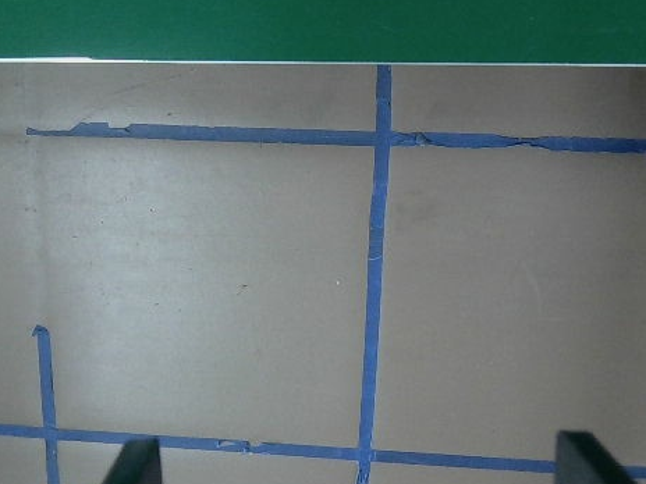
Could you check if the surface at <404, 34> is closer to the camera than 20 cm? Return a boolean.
False
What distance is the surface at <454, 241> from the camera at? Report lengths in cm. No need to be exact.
I'd estimate 46 cm.
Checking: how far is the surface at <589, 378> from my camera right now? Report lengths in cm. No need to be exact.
About 48 cm from the camera.
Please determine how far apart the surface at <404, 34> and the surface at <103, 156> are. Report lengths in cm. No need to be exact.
Around 23 cm, point to point.
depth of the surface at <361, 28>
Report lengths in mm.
I'd estimate 351 mm.
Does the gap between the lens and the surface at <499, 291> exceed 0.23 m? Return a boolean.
True
